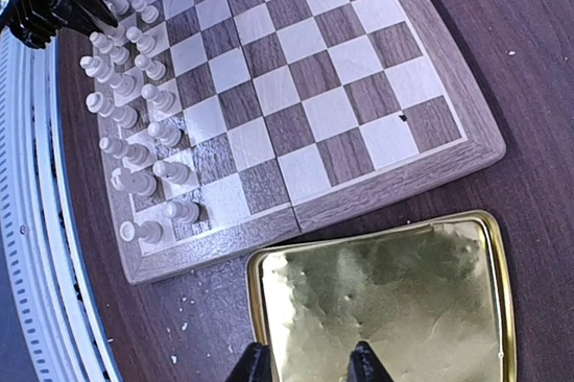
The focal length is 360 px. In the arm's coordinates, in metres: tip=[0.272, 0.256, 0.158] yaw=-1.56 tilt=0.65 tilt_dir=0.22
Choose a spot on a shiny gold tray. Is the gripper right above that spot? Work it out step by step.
Shiny gold tray: at (421, 290)
Spot straight below the gripper: (341, 293)
Error right in the picture ≈ 0.055 m
Error up in the picture ≈ -0.001 m
Picture right, in the arm's axes = (cos(yaw), sin(yaw)) = (cos(-1.56), sin(-1.56)) = (0.011, -1.000)
Picture up, in the arm's axes = (-sin(yaw), cos(yaw)) = (1.000, 0.011)
Move = error right × picture right + error up × picture up = 0.055 × (0.011, -1.000) + (-0.001) × (1.000, 0.011) = (0.000, -0.055) m
Target = tip + move = (0.272, 0.256) + (0.000, -0.055) = (0.272, 0.201) m
Distance to move = √(0.000² + (-0.055)²) = 0.055 m
Lined up (within 0.02 m)? 0.055 ≥ 0.02, so no
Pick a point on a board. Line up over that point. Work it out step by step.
Board: at (331, 102)
Spot straight below the gripper: (341, 293)
Error right in the picture ≈ -0.001 m
Error up in the picture ≈ 0.125 m
Picture right, in the arm's axes = (cos(yaw), sin(yaw)) = (cos(-1.56), sin(-1.56)) = (0.011, -1.000)
Picture up, in the arm's axes = (-sin(yaw), cos(yaw)) = (1.000, 0.011)
Move = error right × picture right + error up × picture up = -0.001 × (0.011, -1.000) + 0.125 × (1.000, 0.011) = (0.125, 0.002) m
Target = tip + move = (0.272, 0.256) + (0.125, 0.002) = (0.397, 0.258) m
Distance to move = √(0.125² + 0.002²) = 0.125 m
Lined up before the move (within 0.02 m)? 0.125 ≥ 0.02, so no
